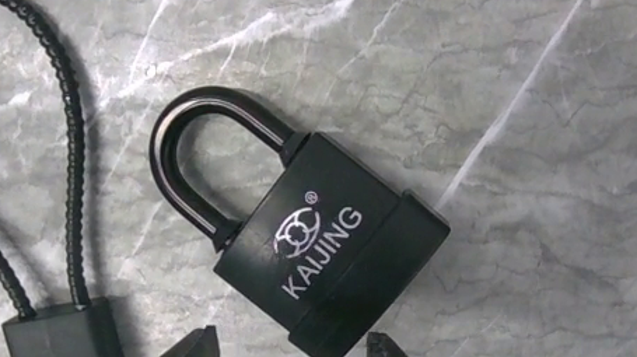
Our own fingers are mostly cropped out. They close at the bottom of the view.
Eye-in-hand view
The gap between the jaw tips and the black KAIJING padlock at (331,263) is about 3 centimeters.
